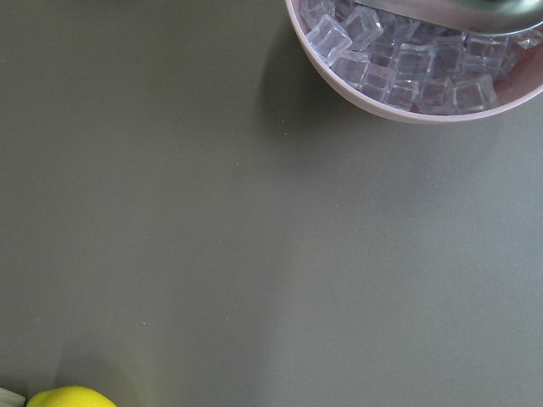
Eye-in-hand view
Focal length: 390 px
Could you estimate how far pixel (x=391, y=75) is from the camera?

about 28.7 cm

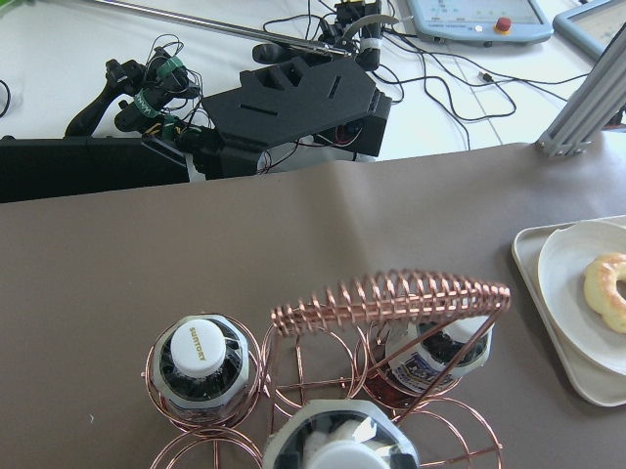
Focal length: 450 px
Could you estimate how far pixel (x=25, y=226) is from the camera?

about 51.1 cm

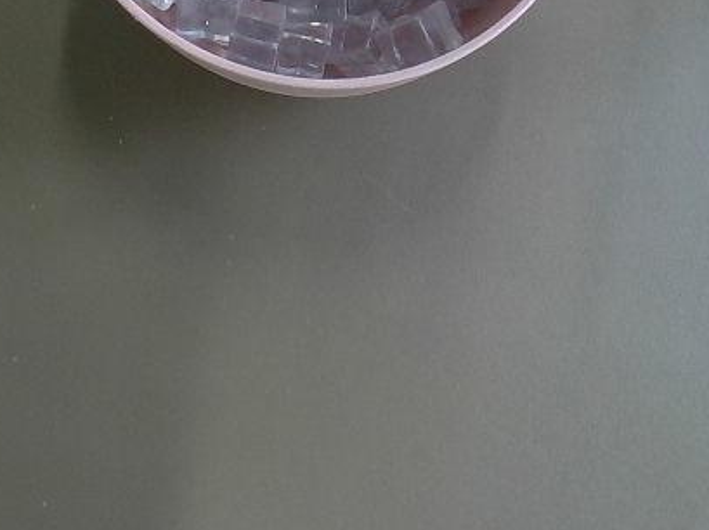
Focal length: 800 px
Could you estimate how far pixel (x=224, y=400) is from the camera?

about 35.8 cm

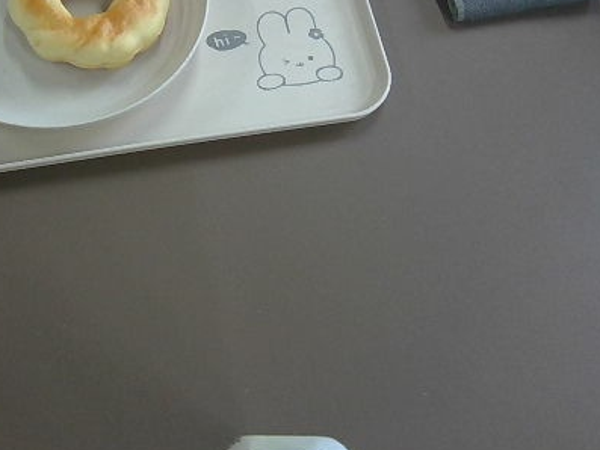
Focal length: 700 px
Could you estimate how far pixel (x=451, y=326) is from the camera?

about 43.3 cm

